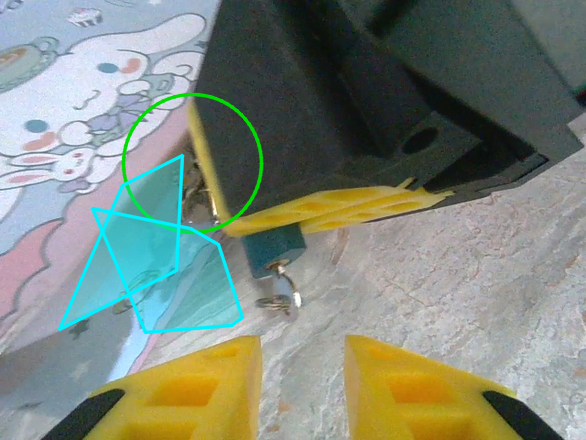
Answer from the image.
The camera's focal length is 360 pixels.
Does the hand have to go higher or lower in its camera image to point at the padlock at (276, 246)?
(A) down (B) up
B

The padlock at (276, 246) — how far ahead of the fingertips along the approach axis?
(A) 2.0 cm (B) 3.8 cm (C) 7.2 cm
A

